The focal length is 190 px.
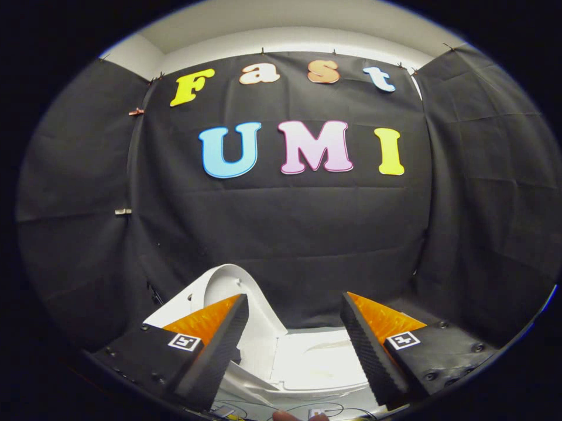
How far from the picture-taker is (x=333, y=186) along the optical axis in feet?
2.941

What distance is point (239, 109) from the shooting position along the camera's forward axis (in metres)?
0.845

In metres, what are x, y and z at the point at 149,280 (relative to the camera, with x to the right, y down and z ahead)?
(-0.937, 0.553, 0.980)

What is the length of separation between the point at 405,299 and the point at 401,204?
2.891ft

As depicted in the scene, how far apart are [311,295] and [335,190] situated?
0.709 meters

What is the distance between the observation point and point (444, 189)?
756 mm

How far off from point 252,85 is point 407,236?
136.2cm

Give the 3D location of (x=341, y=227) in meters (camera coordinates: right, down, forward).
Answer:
(0.309, 0.102, 0.929)

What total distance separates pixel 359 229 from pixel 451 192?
0.607 meters

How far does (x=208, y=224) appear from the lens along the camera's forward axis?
3.072 feet

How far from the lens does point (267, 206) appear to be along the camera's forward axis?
0.917 m

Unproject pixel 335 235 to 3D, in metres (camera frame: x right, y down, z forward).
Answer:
(0.281, 0.151, 0.937)

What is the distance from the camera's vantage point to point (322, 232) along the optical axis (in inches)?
36.82

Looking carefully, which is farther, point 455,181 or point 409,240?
point 409,240

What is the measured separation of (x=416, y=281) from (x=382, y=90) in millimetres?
1499

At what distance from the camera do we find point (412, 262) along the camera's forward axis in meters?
0.970

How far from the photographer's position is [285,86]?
82.0 cm

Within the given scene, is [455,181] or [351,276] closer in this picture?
[455,181]

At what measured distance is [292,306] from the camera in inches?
40.37

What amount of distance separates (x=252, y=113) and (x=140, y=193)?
84.6 centimetres
